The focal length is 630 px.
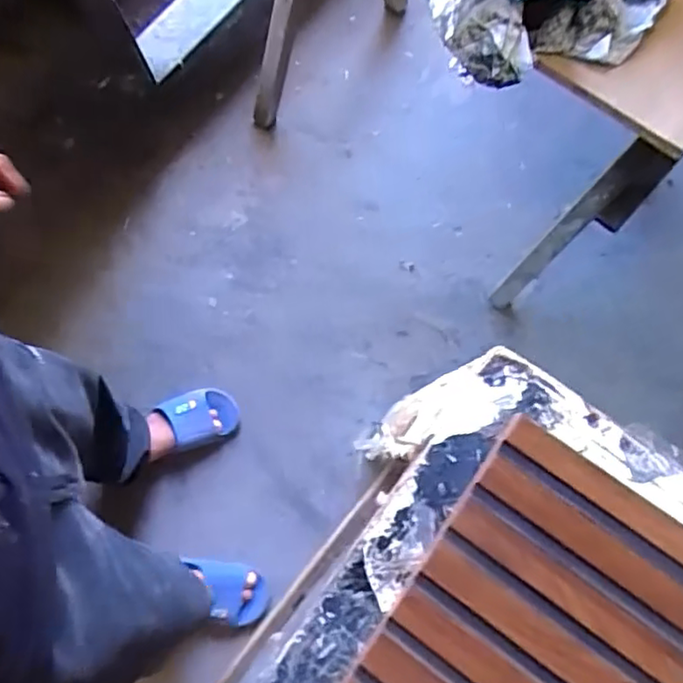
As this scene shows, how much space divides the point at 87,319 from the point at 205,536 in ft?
1.668

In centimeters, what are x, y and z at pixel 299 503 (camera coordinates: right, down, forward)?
(-8.3, 30.7, 122.8)

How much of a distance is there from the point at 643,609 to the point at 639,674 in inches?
1.36

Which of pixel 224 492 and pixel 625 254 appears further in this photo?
pixel 625 254

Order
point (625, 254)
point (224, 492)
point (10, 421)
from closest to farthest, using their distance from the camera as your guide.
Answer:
point (10, 421) < point (224, 492) < point (625, 254)

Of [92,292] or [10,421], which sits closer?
[10,421]

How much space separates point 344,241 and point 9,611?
97.8cm

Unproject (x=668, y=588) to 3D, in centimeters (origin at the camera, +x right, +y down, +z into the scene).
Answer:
(19.4, 14.6, 40.1)

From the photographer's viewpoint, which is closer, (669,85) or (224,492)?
(669,85)

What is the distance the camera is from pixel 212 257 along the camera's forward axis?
129.3 centimetres

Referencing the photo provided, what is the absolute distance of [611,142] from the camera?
4.262 ft

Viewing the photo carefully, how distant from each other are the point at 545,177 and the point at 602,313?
309 millimetres

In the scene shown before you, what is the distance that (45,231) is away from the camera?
1229 mm

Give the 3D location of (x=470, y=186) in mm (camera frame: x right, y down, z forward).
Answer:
(279, -338, 1365)

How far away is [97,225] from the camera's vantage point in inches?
48.65

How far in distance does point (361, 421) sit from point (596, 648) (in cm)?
86.2

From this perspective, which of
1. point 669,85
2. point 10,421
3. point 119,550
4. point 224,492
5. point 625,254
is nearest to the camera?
point 10,421

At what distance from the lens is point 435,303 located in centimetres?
130.5

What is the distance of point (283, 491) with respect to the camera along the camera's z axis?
4.056 ft

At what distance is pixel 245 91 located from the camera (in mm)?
1345

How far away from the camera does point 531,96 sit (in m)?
1.362

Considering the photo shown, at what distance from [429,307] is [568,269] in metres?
0.308

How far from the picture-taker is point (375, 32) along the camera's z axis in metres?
1.497
